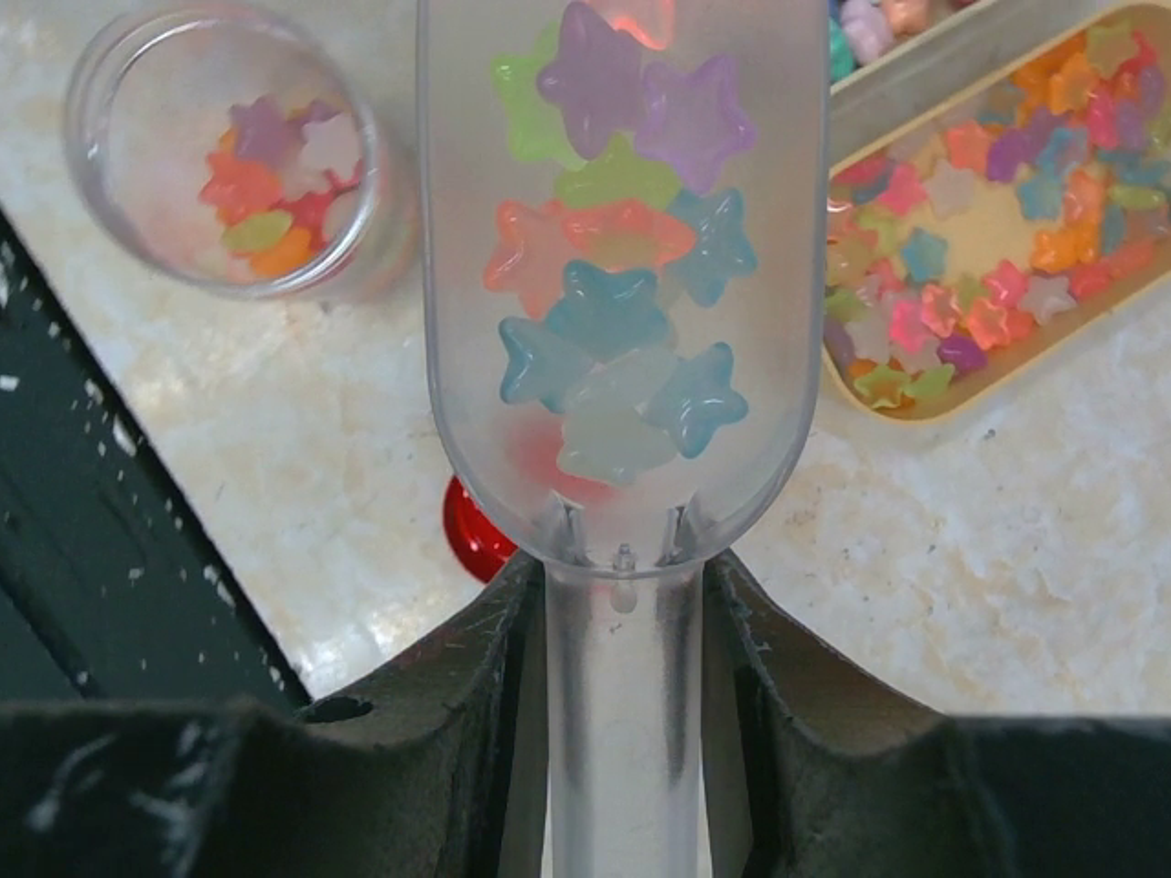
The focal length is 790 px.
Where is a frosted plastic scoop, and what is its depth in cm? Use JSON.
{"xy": [621, 117], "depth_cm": 11.0}
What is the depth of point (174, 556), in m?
0.291
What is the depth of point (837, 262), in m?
0.303
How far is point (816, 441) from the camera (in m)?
0.334
